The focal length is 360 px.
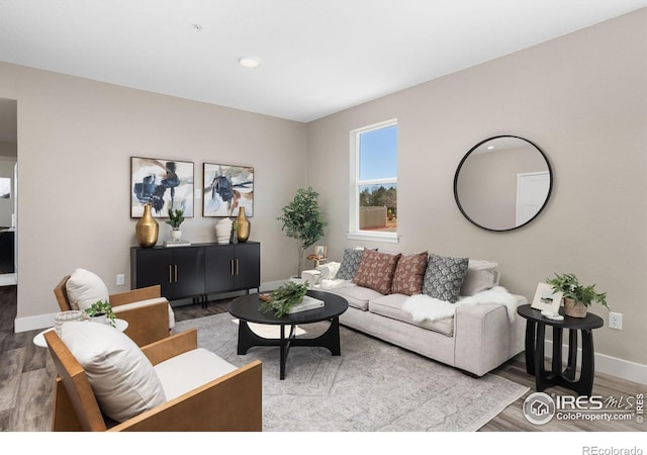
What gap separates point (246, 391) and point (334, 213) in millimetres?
3892

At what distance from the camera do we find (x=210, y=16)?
8.79 ft

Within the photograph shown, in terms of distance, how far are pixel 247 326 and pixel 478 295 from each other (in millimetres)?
1937

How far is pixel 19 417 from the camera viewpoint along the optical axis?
6.91 ft

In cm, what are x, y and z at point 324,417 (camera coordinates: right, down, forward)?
(0, 111, 210)

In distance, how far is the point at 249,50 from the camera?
3.21 m

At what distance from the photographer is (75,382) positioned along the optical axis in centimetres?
112

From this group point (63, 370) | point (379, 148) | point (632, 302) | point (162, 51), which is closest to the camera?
point (63, 370)

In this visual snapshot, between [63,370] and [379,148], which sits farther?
[379,148]

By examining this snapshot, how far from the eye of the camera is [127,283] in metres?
4.24

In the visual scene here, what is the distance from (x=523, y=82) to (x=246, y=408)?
11.1 feet

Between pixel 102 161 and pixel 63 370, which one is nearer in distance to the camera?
pixel 63 370

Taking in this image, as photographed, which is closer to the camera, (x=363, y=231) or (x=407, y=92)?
(x=407, y=92)

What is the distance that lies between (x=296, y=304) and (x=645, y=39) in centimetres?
317

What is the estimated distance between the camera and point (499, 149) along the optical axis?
335 centimetres

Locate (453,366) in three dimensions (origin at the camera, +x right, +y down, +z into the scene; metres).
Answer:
(0.98, 1.05, 2.70)

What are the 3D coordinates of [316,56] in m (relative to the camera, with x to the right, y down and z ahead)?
(-0.06, -1.59, 3.33)

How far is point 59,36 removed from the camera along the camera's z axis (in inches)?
118

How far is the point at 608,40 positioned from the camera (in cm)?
271

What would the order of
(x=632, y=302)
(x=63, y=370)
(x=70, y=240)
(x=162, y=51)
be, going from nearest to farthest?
1. (x=63, y=370)
2. (x=632, y=302)
3. (x=162, y=51)
4. (x=70, y=240)

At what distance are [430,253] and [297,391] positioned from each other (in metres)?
2.22

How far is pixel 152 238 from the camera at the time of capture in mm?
4074

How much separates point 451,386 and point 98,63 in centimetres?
422
